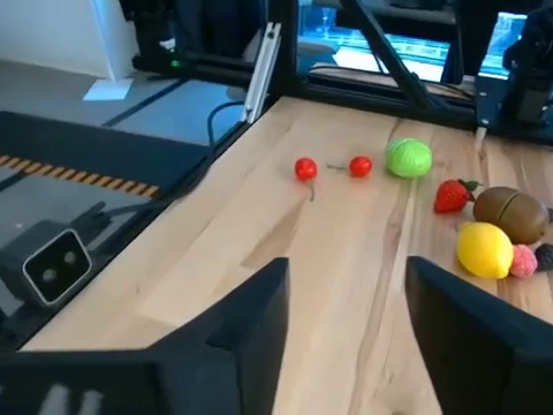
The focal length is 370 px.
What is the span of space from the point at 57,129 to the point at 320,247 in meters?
2.454

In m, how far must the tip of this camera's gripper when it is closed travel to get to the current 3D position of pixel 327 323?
0.186

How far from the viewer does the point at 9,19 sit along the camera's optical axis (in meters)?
2.983

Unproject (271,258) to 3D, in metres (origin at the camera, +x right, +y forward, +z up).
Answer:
(-0.004, 0.331, -0.045)

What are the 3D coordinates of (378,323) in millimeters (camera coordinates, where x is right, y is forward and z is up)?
(78, 278, -88)

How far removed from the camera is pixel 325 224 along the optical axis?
1.196 feet

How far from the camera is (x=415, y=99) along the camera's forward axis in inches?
21.06

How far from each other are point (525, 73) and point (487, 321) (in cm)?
52.1

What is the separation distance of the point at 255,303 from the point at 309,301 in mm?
229

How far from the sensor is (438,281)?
0.273 ft

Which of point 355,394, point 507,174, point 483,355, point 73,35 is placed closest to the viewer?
point 483,355

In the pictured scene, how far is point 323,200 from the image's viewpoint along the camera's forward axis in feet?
1.298

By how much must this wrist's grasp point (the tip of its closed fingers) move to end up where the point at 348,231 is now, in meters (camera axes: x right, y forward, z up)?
(0.048, 0.249, -0.004)

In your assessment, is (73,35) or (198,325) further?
(73,35)

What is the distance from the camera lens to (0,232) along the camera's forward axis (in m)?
1.645

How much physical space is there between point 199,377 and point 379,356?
24.3cm

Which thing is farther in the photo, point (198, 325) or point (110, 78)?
point (110, 78)

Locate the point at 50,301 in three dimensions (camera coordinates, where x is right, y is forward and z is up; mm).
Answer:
(-159, 280, -66)

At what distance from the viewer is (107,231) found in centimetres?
35.6

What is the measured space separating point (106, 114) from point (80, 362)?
8.968ft

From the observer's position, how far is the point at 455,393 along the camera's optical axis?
0.240 ft

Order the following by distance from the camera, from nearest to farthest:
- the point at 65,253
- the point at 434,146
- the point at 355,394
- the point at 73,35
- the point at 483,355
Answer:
the point at 483,355 < the point at 355,394 < the point at 65,253 < the point at 434,146 < the point at 73,35

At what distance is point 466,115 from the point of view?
1.702 feet

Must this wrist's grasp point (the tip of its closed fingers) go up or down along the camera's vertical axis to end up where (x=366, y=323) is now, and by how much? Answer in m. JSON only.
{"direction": "down", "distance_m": 0.069}

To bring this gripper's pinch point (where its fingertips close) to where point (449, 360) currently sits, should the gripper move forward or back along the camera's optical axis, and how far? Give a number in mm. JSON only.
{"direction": "back", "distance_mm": 32}

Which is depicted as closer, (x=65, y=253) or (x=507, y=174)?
(x=65, y=253)

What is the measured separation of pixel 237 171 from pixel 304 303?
0.645 feet
